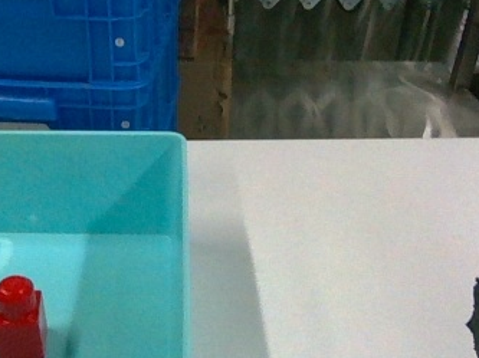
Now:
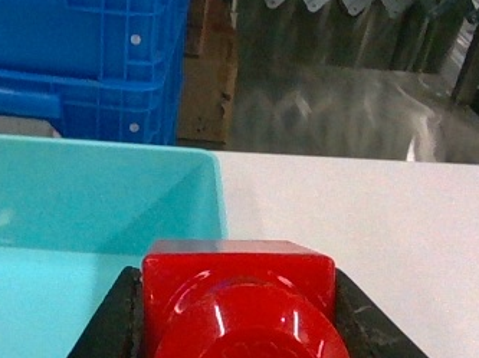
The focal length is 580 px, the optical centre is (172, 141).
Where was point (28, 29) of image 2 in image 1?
[21, 40]
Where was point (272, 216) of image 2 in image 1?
[252, 194]
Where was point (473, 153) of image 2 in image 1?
[472, 134]
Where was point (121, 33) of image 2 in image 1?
[106, 37]
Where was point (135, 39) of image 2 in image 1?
[119, 42]
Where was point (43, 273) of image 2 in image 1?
[39, 253]
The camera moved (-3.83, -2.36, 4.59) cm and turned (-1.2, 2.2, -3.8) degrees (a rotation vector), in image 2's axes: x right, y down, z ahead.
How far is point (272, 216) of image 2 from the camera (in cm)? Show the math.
Match in image 1: (252, 194)
Lens distortion: small
Corrected for the turn = (252, 194) rotated by (1.2, -2.2, 3.8) degrees = (226, 186)
Disparity in x = 226 - 272 = -46 px
Pixels from centre = 226 - 172 = 54 px
Depth = (focal length · move right - pixels from centre · move ahead) / disparity = (580 · (-3.83) - 54 · 4.59) / (-46) = (-2221.4 - 247.86) / (-46) = -2469.26 / (-46) = 53.7 cm
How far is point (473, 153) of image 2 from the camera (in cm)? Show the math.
Match in image 1: (472, 134)
Lens distortion: small
Corrected for the turn = (472, 134) rotated by (1.2, -2.2, 3.8) degrees = (445, 141)
Disparity in x = 445 - 473 = -28 px
Pixels from centre = 445 - 172 = 273 px
Depth = (focal length · move right - pixels from centre · move ahead) / disparity = (580 · (-3.83) - 273 · 4.59) / (-28) = (-2221.4 - 1253.07) / (-28) = -3474.47 / (-28) = 124.1 cm
